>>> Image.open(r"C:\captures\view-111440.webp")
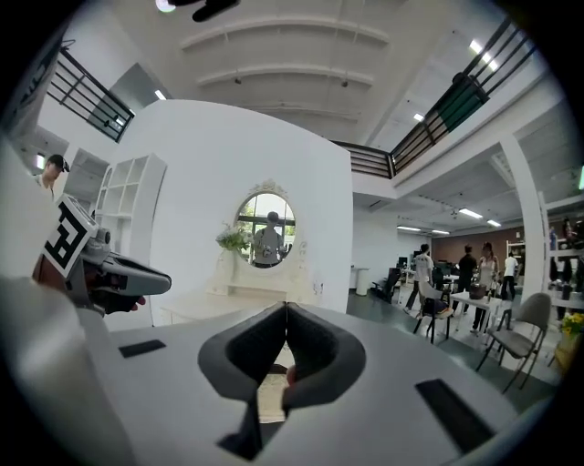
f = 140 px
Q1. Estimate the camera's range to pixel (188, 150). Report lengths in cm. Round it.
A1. about 103 cm

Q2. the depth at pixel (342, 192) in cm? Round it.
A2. about 103 cm

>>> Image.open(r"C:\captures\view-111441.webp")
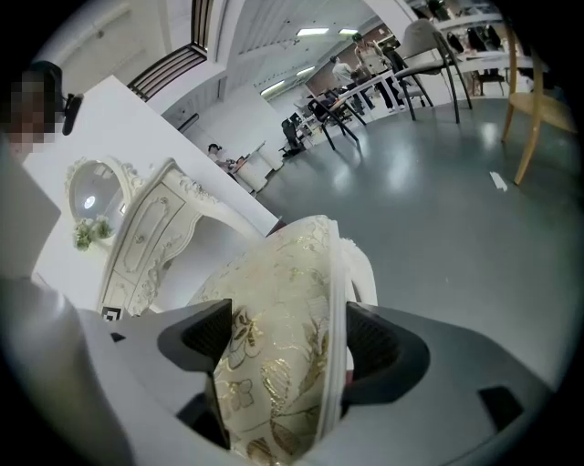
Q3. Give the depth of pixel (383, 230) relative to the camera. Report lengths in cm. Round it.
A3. about 55 cm

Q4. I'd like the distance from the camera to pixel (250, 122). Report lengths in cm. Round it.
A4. about 272 cm

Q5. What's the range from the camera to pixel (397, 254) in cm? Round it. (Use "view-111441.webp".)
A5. about 45 cm

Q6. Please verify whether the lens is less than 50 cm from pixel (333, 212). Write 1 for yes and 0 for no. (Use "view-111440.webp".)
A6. 0

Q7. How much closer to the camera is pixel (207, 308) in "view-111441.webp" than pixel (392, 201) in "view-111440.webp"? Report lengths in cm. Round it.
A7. 259 cm

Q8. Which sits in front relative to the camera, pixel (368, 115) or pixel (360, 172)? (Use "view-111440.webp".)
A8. pixel (360, 172)

